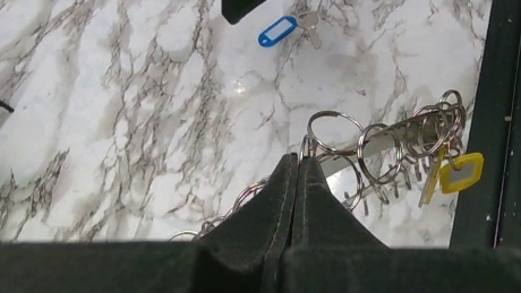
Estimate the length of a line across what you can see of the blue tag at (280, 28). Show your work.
Physical size ≈ 5.0 cm
Edges: (260, 44), (295, 18)
Size in the image = √((295 - 260)² + (44 - 18)²) = 44 px
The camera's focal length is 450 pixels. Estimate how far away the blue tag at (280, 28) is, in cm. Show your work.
Distance = focal length × physical size / size in the image = 450 × 5.0 / 44 = 51.1 cm
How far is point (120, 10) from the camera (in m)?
0.528
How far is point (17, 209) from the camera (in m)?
0.416
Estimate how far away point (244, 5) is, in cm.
32.3
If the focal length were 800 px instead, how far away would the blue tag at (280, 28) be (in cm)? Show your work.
Distance = focal length × physical size / size in the image = 800 × 5.0 / 44 = 90.9 cm
